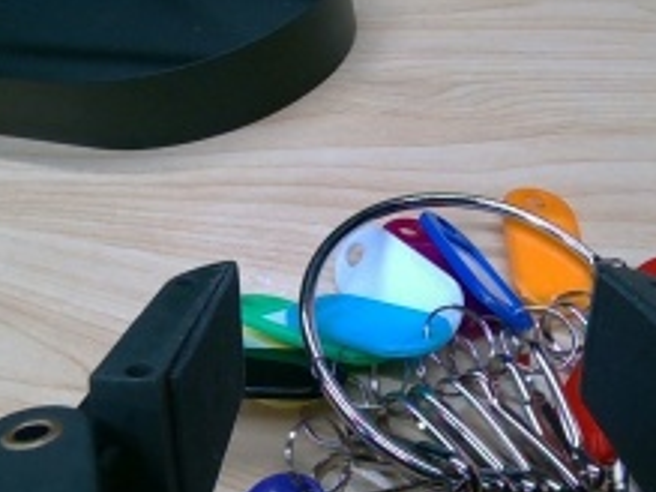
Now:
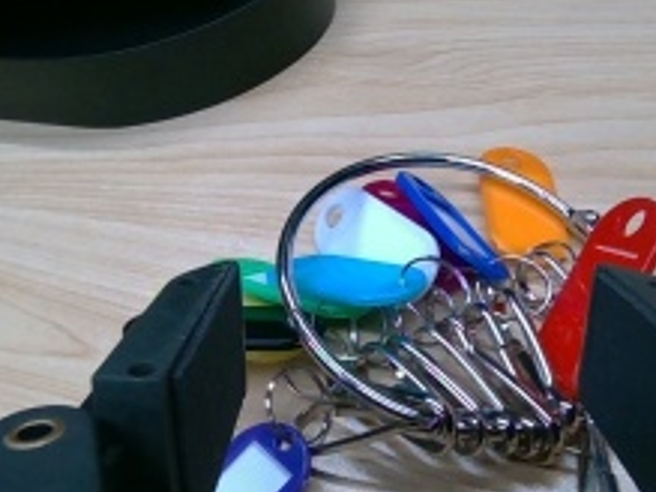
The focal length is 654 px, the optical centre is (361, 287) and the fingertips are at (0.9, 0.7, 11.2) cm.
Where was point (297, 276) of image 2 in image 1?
[319, 318]
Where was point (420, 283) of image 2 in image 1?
[445, 333]
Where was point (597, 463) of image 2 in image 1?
out of view
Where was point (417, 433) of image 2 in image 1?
out of view
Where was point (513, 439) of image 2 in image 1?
out of view
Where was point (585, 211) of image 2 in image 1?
[611, 259]
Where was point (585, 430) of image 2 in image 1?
out of view
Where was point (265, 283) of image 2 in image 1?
[284, 324]
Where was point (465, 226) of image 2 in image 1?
[489, 270]
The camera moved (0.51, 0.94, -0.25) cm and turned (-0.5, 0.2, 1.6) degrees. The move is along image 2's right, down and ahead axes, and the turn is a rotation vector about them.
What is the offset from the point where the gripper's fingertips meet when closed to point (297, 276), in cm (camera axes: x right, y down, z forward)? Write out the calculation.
Match in image 1: (319, 318)
Lens distortion: small
Without the rotation = (319, 318) rotated by (0.5, -0.2, -1.6) degrees = (318, 313)
Parallax in y = 313 − 276 = 37 px
Pixels from centre = 313 − 287 = 26 px
Depth = (focal length × move down − pixels from centre × move ahead) ÷ parallax = (654 × 0.94 − 26 × (-0.25)) ÷ 37 = (614.76 − (-6.5)) ÷ 37 = 621.26 ÷ 37 = 16.8 cm
Right of the camera = (x − centre x) × depth ÷ focal length = (297 − 361) × 16.8 ÷ 654 = -1.6 cm
Down from the camera = (y − centre y) × depth ÷ focal length = (276 − 287) × 16.8 ÷ 654 = -0.3 cm
Offset = (right, down, depth) − fingertips = (-1.6, -0.3, 16.8) − (0.9, 0.7, 11.2) = (-2.5, -1.0, 5.6) cm
Would the fingertips close on that exact spot? no
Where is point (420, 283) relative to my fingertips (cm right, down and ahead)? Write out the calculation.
Match in image 1: (445, 333)
Lens distortion: small
Without the rotation = (445, 333) rotated by (0.5, -0.2, -1.6) degrees = (444, 325)
Parallax in y = 325 − 283 = 42 px
Pixels from centre = 325 − 287 = 38 px
Depth = (focal length × move down − pixels from centre × move ahead) ÷ parallax = (654 × 0.94 − 38 × (-0.25)) ÷ 42 = (614.76 − (-9.5)) ÷ 42 = 624.26 ÷ 42 = 14.9 cm
Right of the camera = (x − centre x) × depth ÷ focal length = (420 − 361) × 14.9 ÷ 654 = 1.3 cm
Down from the camera = (y − centre y) × depth ÷ focal length = (283 − 287) × 14.9 ÷ 654 = -0.1 cm
Offset = (right, down, depth) − fingertips = (1.3, -0.1, 14.9) − (0.9, 0.7, 11.2) = (0.4, -0.8, 3.7) cm
Would the fingertips close on that exact spot? no
